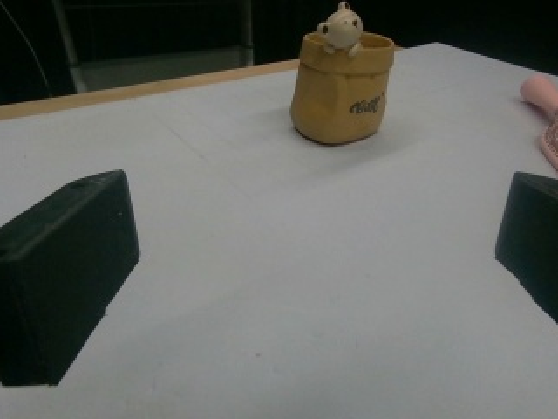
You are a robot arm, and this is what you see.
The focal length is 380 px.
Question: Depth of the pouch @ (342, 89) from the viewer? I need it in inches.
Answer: That's 11.5 in.

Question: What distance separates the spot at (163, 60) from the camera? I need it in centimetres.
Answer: It's 167.3 cm away.

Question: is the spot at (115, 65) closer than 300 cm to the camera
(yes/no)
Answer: yes

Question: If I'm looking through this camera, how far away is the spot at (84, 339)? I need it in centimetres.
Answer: The depth is 7.2 cm.

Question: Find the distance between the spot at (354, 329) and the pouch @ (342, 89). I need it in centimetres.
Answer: roughly 19.1 cm

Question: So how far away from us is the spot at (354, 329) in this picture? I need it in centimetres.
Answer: I'd estimate 17.1 cm.

